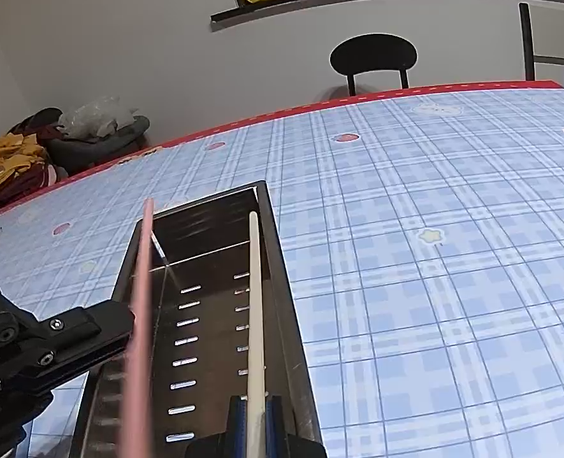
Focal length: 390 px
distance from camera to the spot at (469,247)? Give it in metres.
Roughly 0.224 metres.
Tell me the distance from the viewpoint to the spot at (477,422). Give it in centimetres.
About 13.2 centimetres from the camera.
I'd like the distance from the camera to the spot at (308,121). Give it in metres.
Somewhere near 0.503 metres.
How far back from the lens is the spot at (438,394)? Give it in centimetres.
Its depth is about 14.8 centimetres.
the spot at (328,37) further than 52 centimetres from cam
Yep.
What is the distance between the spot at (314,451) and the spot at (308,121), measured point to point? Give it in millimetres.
Somewhere around 459 millimetres.
